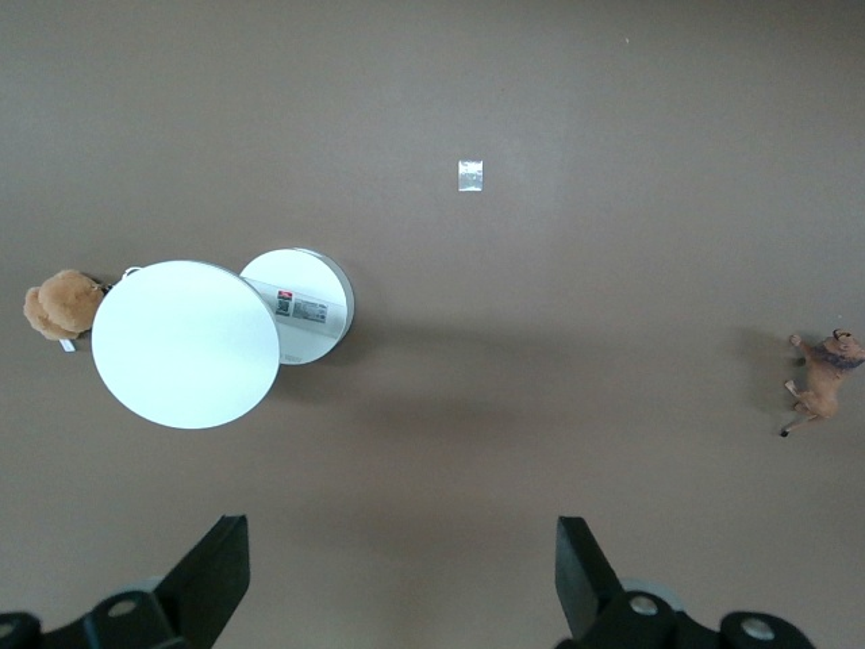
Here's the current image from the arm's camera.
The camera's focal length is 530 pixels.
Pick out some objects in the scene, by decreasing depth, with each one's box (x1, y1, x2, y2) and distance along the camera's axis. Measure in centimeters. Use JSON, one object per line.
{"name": "brown plush toy", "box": [24, 270, 107, 341], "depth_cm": 52.8}
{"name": "silver square sticker", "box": [458, 160, 484, 192], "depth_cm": 52.7}
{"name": "brown toy animal figurine", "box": [780, 330, 865, 437], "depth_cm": 50.3}
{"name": "white round lamp", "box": [92, 249, 354, 429], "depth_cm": 34.8}

